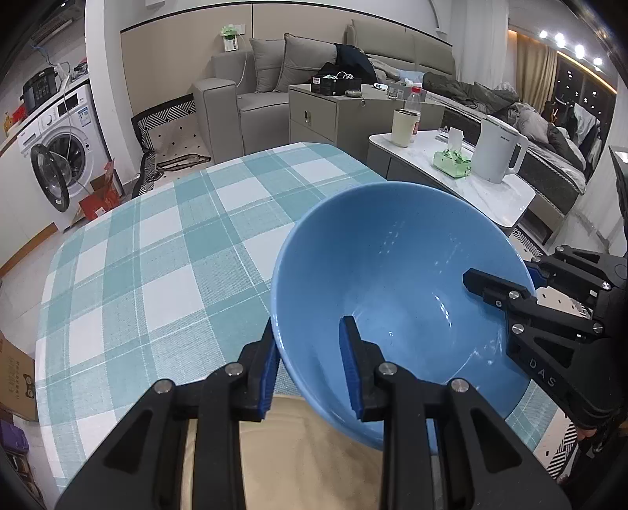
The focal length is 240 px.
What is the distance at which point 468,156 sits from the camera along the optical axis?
786mm

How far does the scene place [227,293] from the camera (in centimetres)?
25.4

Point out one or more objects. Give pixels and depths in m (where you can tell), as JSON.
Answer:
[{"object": "cardboard box", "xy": [16, 377]}, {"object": "large blue bowl", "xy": [393, 283], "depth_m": 0.183}, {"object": "beige plate", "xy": [298, 451], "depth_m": 0.144}, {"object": "checked tablecloth", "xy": [157, 255], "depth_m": 0.288}, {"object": "sofa", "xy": [255, 90], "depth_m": 1.475}]

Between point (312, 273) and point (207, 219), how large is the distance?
0.845 feet

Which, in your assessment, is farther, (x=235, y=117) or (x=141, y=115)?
(x=141, y=115)

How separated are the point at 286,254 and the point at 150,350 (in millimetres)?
201

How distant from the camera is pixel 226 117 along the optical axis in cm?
107.1

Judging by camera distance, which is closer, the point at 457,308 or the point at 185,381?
the point at 457,308

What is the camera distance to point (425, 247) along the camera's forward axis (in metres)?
0.174

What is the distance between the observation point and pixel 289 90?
962 mm

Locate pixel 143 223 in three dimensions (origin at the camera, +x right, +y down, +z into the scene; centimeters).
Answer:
(-28.7, -6.4, 33.2)

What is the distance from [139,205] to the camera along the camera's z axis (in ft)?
1.200

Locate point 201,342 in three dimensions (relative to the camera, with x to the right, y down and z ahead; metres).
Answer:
(-0.112, 0.082, 0.215)

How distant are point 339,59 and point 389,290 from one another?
1.831 meters

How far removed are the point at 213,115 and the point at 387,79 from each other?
122.6 centimetres

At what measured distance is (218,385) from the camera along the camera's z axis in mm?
67

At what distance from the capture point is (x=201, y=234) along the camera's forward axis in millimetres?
314

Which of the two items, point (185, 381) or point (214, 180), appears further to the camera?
point (214, 180)
